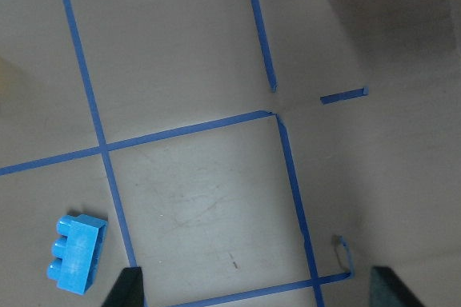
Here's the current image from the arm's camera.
### After mirroring the image top-to-bottom, is the blue block seen at (78, 249) on the left or right side?
left

### If each half of the frame held a separate inventory, which half's inventory, left or right, would be missing the blue block seen at (78, 249)?
right

